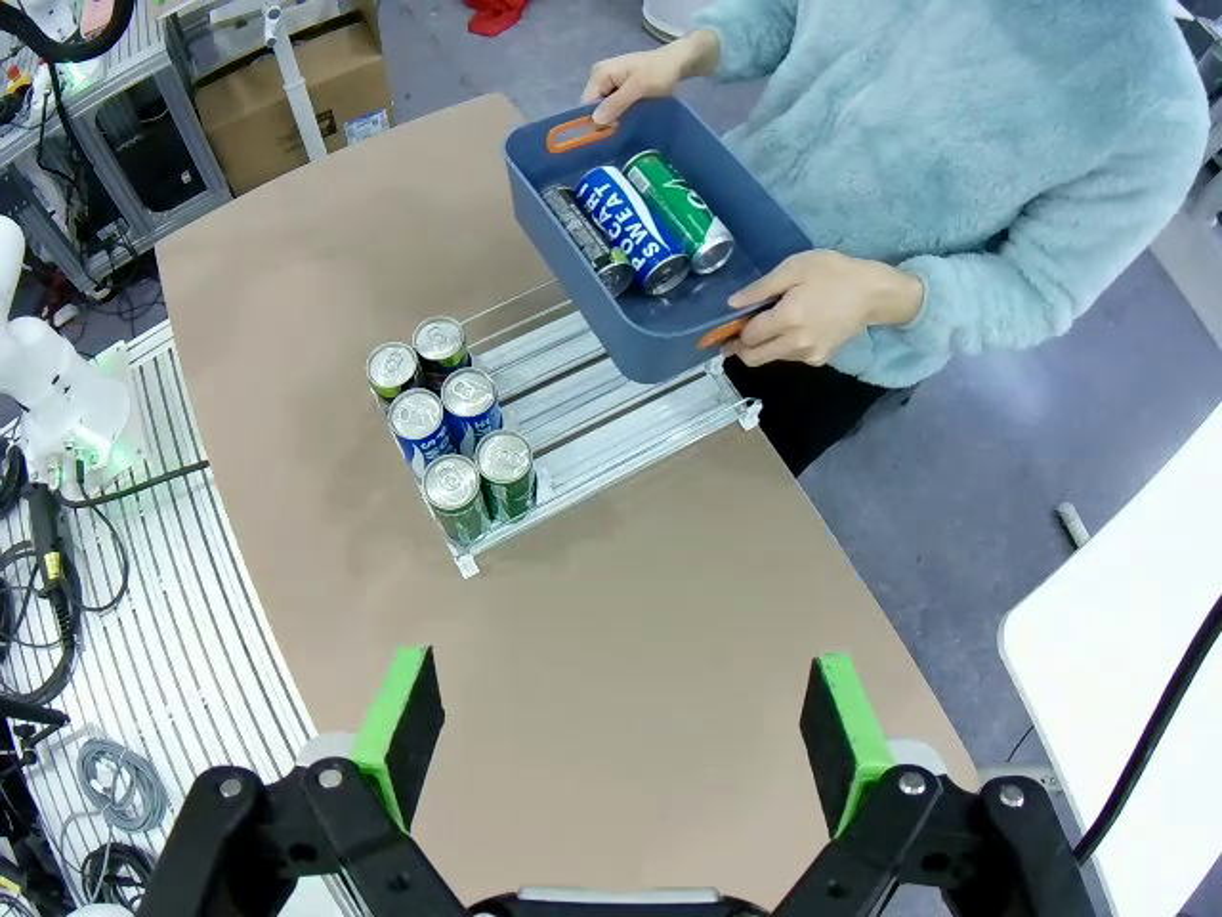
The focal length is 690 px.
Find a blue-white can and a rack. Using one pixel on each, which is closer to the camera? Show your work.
Blue-white can: pixel (608, 195), depth: about 60.3 cm
Rack: pixel (596, 428), depth: about 77.2 cm
Depths: 60.3 < 77.2
Closer to the camera: blue-white can
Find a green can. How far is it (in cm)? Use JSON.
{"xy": [659, 182], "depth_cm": 60.7}
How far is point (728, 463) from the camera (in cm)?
77.4
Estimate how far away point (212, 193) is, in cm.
169.7
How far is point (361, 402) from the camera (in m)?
0.770
